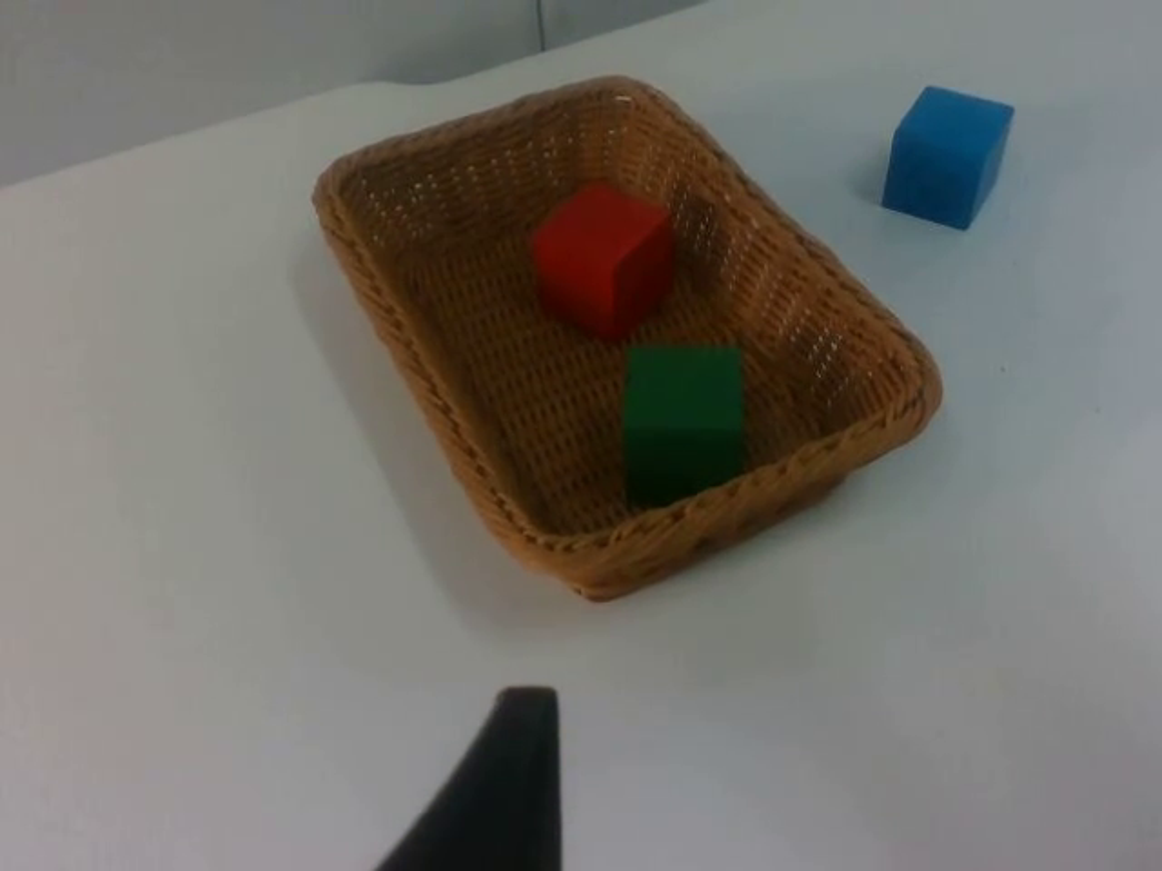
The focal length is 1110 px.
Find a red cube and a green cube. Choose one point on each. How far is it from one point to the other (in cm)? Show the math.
Red cube: at (601, 258), depth: about 51.6 cm
Green cube: at (685, 420), depth: about 44.4 cm
Difference in the image plane: about 8.4 cm
Depth difference = 51.6 - 44.4 = 7.2 cm
Total distance = sqrt(difference in the image plane^2 + depth difference^2) = sqrt(8.4^2 + 7.2^2) = 11.1 cm
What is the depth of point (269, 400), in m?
0.552
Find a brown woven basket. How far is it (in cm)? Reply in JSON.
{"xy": [727, 525], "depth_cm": 44.2}
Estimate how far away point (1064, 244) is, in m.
0.600
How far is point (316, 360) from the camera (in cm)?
56.9
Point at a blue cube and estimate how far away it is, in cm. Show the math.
Position in the image: (948, 156)
Edge pixels: (927, 221), (963, 93)
Apparent size = sqrt((963 - 927)^2 + (221 - 93)^2) = 133 px
Physical size: about 6.9 cm
Distance from the camera = focal length * physical size / apparent size = 1110 * 6.9 / 133 = 57.6 cm
